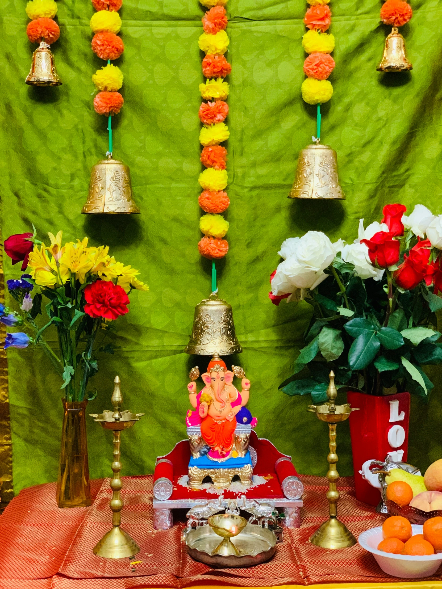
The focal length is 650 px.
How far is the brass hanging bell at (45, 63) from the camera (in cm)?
167.7
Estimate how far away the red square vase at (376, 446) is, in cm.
154.5
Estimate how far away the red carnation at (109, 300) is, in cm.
150.5
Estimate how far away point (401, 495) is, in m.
1.323
